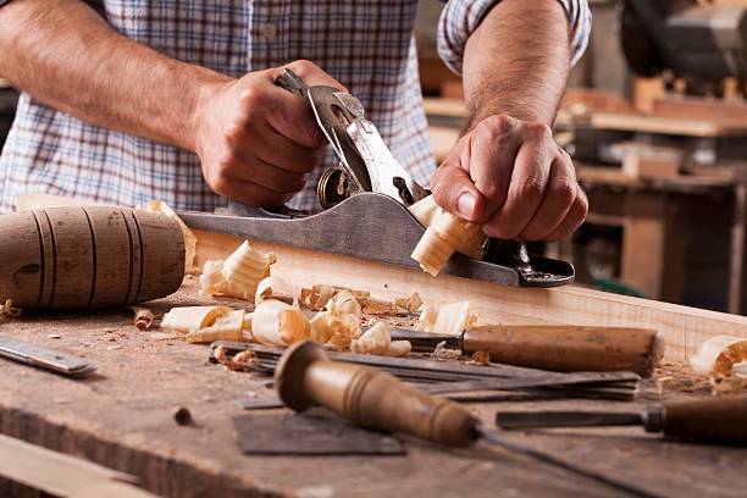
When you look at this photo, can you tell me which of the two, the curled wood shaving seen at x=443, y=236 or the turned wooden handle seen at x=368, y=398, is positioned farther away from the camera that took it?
The curled wood shaving.
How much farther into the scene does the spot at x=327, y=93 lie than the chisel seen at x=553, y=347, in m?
0.33 metres.
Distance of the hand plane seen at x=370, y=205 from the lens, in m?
1.51 metres.
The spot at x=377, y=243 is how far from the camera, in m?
1.50 metres.
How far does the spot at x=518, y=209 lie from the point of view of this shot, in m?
1.41 metres.
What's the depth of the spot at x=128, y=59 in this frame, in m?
1.76 metres.
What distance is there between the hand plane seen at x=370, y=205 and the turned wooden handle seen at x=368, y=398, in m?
0.44 metres.
